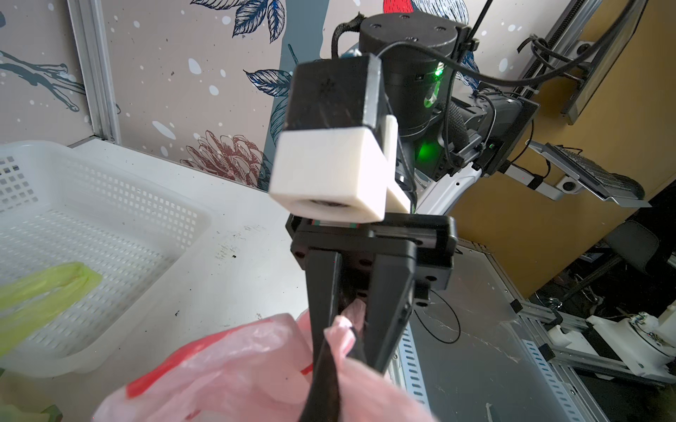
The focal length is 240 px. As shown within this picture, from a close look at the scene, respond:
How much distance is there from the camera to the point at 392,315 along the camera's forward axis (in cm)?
11.4

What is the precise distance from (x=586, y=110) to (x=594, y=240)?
22.68 inches

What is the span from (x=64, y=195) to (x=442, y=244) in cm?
62.0

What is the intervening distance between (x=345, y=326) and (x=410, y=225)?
0.224ft

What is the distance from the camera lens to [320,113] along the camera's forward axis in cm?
7.1

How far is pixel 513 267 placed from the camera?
1.021 metres

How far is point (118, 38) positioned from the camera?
1.855ft

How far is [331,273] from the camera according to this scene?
0.132m

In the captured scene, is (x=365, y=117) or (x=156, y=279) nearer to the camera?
(x=365, y=117)

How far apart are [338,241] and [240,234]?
0.469m

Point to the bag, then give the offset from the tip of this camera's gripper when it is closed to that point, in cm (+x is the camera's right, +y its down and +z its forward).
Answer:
(340, 333), offset (0.1, -0.7, -0.8)

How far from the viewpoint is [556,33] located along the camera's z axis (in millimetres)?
535

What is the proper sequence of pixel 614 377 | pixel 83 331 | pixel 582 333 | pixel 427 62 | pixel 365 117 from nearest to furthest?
pixel 365 117 < pixel 427 62 < pixel 83 331 < pixel 614 377 < pixel 582 333

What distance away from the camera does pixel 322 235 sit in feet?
0.465

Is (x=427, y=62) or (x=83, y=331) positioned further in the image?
(x=83, y=331)

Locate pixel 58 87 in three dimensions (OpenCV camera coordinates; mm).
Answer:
(-657, -264, 559)

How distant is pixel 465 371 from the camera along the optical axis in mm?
485

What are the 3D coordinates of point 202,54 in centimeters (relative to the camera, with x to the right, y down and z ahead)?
(-32.9, -34.9, 58.3)
